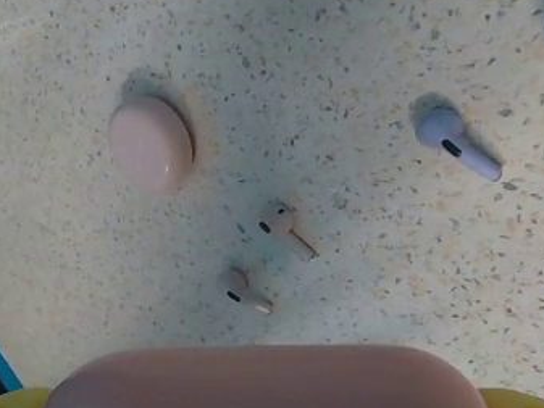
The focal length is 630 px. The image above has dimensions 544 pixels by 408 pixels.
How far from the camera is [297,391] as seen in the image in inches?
2.97

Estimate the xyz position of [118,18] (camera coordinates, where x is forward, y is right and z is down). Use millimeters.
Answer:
(306, -75, -91)

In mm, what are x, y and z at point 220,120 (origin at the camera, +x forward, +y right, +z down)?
(292, -24, -39)

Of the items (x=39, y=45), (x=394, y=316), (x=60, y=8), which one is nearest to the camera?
(x=394, y=316)

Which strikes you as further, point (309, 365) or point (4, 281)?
point (4, 281)

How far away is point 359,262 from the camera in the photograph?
27.6 centimetres

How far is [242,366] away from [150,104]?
236mm

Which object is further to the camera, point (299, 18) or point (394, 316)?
point (394, 316)

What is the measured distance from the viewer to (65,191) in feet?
1.32

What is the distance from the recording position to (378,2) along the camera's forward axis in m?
0.22

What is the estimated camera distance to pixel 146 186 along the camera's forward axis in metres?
0.32

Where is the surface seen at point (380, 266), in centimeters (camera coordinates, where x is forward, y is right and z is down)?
(27.0, 4.6, 2.7)

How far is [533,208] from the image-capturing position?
218mm

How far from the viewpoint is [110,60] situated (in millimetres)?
323

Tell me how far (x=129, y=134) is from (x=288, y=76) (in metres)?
0.09

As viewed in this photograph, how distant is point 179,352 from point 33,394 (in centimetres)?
2.4

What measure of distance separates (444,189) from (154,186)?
146 millimetres

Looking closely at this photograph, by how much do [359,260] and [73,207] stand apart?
0.21 m

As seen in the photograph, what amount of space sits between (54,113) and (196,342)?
16.2cm

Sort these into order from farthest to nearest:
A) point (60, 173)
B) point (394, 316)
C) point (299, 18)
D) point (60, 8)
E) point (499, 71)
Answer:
1. point (60, 173)
2. point (60, 8)
3. point (394, 316)
4. point (299, 18)
5. point (499, 71)

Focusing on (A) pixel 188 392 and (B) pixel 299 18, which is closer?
(A) pixel 188 392

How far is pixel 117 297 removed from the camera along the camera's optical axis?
1.367 ft

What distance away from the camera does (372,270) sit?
273 millimetres
